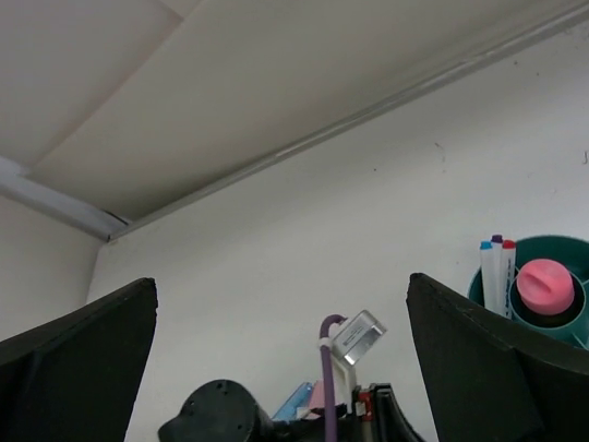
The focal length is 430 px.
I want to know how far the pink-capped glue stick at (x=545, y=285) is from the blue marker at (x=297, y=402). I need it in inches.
Estimated: 14.2 inches.
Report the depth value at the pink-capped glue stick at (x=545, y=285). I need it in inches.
Depth: 13.8 inches.
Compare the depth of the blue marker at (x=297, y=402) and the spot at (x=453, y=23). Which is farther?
That would be the spot at (x=453, y=23).
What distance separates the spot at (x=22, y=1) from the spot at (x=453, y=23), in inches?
I'd say 25.5 inches.
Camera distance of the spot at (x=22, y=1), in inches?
24.4 inches or so.
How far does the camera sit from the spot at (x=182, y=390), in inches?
Somewhere near 27.8 inches.
